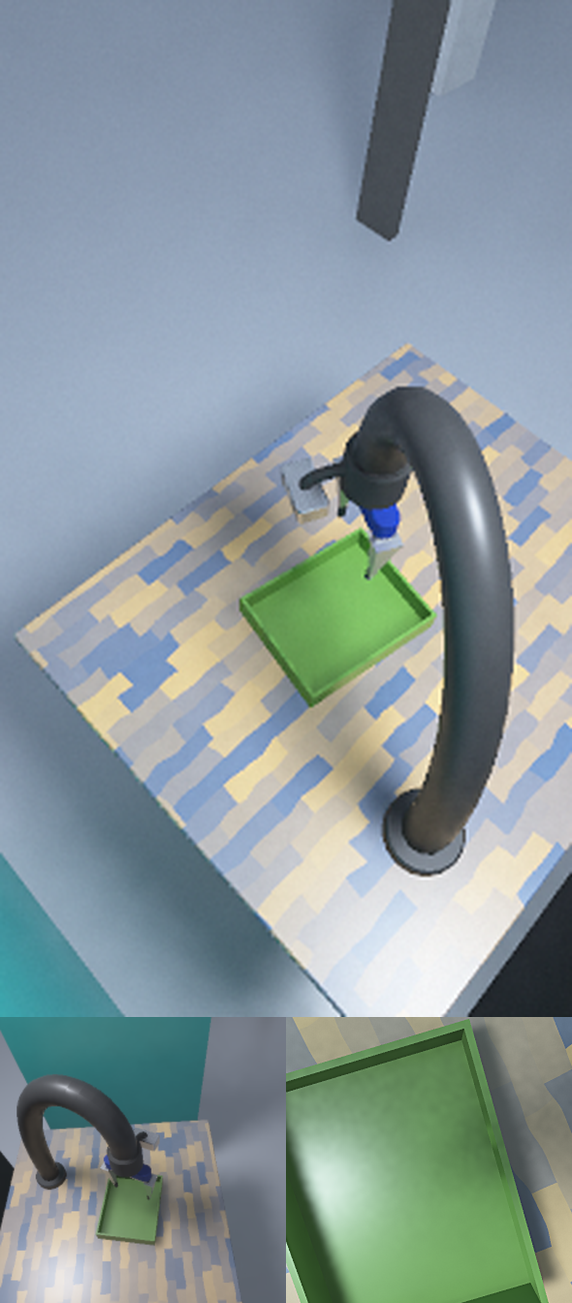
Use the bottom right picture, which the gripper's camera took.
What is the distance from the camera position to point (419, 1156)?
0.260 m

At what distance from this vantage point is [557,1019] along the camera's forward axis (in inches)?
9.75

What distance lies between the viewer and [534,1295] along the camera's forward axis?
0.817 ft

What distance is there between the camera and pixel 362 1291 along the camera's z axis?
27.4 centimetres

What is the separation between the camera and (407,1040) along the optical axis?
21.9 cm

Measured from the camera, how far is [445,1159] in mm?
260
